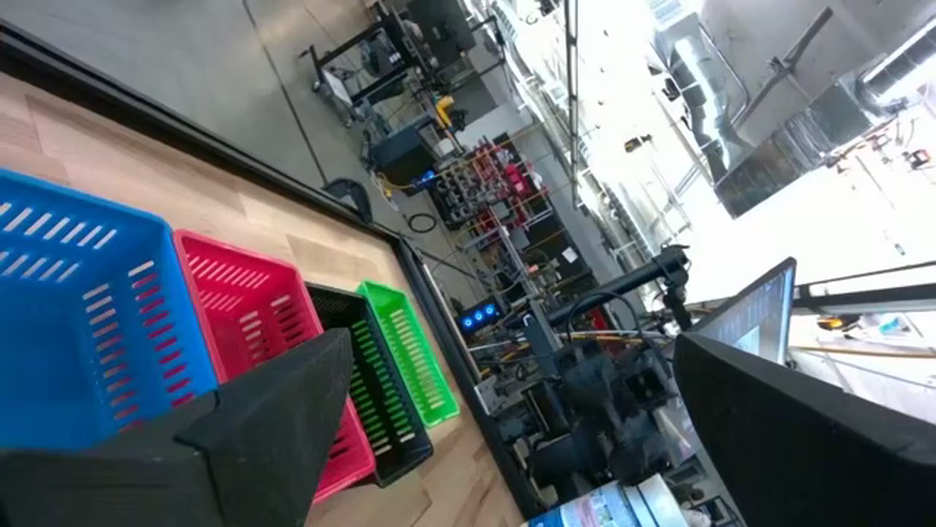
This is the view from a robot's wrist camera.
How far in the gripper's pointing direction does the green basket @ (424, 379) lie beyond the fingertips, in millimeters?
roughly 352 mm
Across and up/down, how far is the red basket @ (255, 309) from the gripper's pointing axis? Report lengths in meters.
0.166 m to the left, 0.088 m down
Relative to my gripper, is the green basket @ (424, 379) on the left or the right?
left
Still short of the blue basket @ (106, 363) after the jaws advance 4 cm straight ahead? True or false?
true
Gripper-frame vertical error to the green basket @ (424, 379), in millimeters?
239 mm down
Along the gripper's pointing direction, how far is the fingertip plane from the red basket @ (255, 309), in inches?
roughly 8.3 in
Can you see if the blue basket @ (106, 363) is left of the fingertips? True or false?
true
